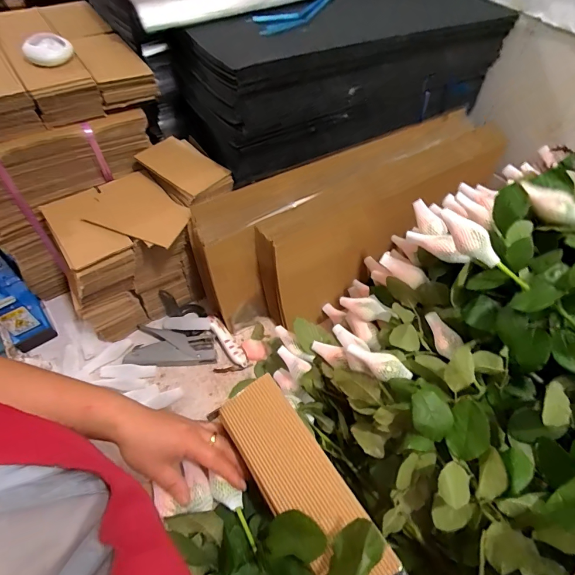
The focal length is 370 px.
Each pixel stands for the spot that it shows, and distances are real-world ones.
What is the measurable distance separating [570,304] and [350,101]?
0.41 meters

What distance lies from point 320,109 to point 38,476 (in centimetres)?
54.2

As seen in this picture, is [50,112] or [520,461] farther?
[50,112]

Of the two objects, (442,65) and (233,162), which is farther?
(442,65)

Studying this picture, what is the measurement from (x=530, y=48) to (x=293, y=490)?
82.2cm

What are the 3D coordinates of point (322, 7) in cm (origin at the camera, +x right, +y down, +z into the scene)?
(5.7, -45.8, 60.6)

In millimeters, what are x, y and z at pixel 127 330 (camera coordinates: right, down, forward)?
(-281, 76, 649)

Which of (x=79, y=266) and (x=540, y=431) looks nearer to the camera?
(x=540, y=431)

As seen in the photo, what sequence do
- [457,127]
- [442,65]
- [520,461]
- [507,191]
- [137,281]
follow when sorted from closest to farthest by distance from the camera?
1. [520,461]
2. [507,191]
3. [137,281]
4. [442,65]
5. [457,127]

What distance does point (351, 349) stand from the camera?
47.6 centimetres

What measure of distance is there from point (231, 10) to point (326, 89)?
0.647ft

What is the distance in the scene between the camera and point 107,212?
1.761ft

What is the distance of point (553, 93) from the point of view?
0.67 m

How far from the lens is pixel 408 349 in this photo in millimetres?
490

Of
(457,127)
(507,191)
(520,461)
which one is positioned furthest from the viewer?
(457,127)

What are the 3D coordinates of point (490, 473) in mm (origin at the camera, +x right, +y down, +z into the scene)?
(200, 184, 364)

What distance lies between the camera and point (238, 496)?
39.0 centimetres

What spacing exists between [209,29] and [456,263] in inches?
18.35

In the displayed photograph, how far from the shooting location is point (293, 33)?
21.95 inches

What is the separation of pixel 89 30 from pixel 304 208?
438mm

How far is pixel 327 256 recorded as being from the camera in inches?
25.00

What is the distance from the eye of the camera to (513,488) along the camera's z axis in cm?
36.4

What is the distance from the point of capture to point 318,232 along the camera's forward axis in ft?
1.98
